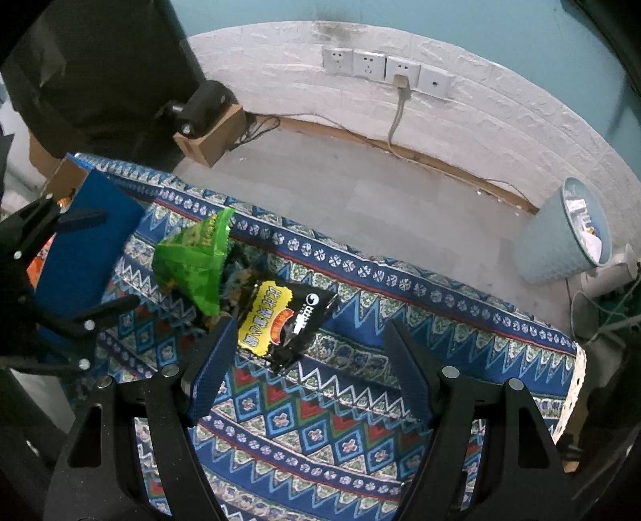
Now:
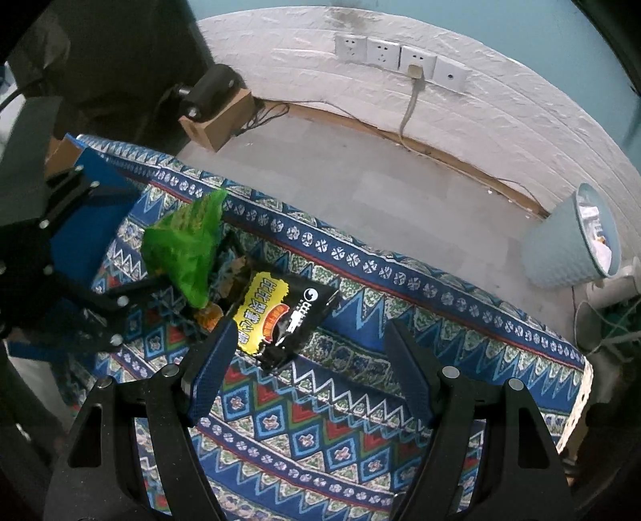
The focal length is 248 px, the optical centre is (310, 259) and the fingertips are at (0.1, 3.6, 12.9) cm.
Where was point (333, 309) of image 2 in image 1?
[333, 311]
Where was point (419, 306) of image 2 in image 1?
[411, 304]
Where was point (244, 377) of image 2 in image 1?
[254, 379]
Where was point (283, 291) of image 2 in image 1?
[287, 297]
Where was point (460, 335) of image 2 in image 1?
[450, 329]
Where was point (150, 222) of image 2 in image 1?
[158, 239]
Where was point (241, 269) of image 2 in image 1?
[248, 280]
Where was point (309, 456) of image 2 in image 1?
[318, 450]
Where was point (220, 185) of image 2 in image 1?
[223, 203]
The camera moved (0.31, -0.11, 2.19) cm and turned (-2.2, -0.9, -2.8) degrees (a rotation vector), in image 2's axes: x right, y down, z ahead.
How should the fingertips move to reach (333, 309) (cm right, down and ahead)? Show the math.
In image 1: (333, 311)
Lens distortion: small
Without the rotation = (333, 311) rotated by (2.2, 0.9, 2.8) degrees = (334, 302)
Disparity in y = 302 − 309 = -7 px, too small to triangulate
Depth ≈ 19.6 cm
Right of the camera = (x − centre x) × depth ÷ focal length = (333 − 310) × 19.6 ÷ 248 = 1.8 cm
Down from the camera = (y − centre y) × depth ÷ focal length = (309 − 259) × 19.6 ÷ 248 = 4.0 cm
From the fingertips = (right, down, depth) − fingertips = (1.8, 4.0, 19.6) − (0.1, 3.6, 12.9) = (1.7, 0.4, 6.7) cm
Would closing now pinch that exact spot? no
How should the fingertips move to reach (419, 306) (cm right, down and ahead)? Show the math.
In image 1: (411, 304)
Lens distortion: small
Without the rotation = (411, 304) rotated by (2.2, 0.9, 2.8) degrees = (413, 299)
Disparity in y = 299 − 306 = -7 px, too small to triangulate
Depth ≈ 18.0 cm
Right of the camera ≈ 8.6 cm
Down from the camera ≈ 3.7 cm
From the fingertips = (right, down, depth) − fingertips = (8.6, 3.7, 18.0) − (0.1, 3.6, 12.9) = (8.5, 0.1, 5.1) cm
Would closing now pinch that exact spot? no
